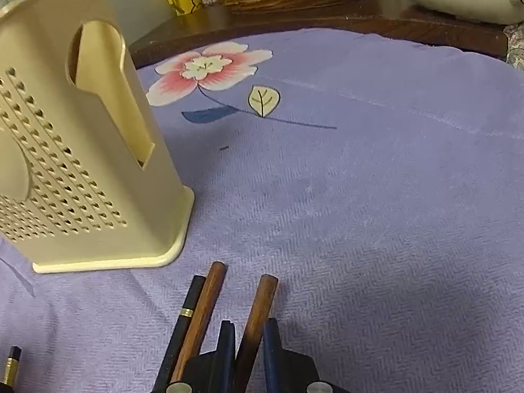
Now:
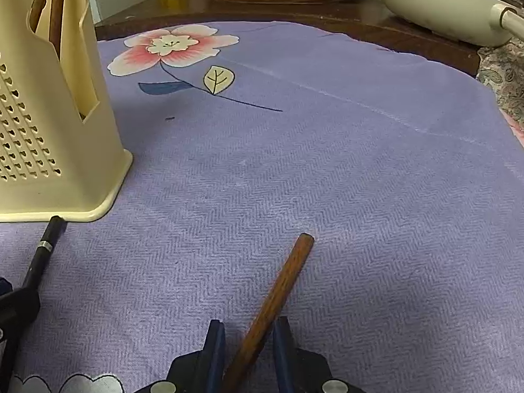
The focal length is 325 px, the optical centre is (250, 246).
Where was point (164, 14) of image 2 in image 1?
[187, 34]
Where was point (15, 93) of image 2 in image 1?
[66, 150]
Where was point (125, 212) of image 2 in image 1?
[197, 254]
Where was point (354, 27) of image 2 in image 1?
[380, 23]
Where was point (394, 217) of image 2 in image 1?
[464, 230]
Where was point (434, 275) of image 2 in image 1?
[507, 286]
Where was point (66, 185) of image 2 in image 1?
[132, 233]
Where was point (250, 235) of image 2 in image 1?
[330, 266]
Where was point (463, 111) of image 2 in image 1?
[508, 103]
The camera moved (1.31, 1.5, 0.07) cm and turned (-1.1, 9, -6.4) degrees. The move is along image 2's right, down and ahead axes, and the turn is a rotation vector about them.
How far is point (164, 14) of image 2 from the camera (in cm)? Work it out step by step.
Same point in image 1: (187, 34)
Lens distortion: too large to triangulate
Depth ~ 49.4 cm
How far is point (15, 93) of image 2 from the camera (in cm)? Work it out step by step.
Same point in image 1: (66, 150)
Lens distortion: too large to triangulate
Depth ~ 10.3 cm
